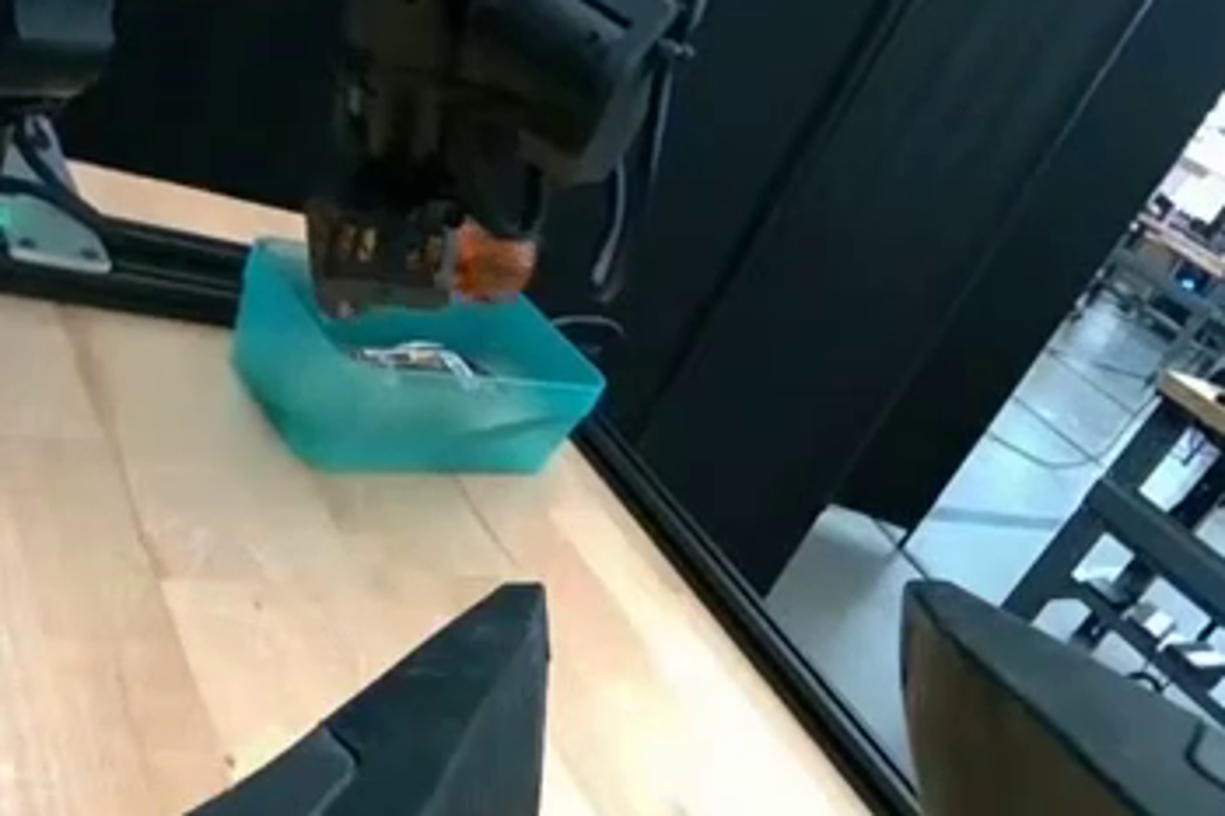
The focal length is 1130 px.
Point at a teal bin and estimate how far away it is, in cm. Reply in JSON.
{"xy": [372, 418], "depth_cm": 57.1}
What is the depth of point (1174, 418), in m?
2.62
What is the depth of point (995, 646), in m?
0.09
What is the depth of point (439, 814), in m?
0.07
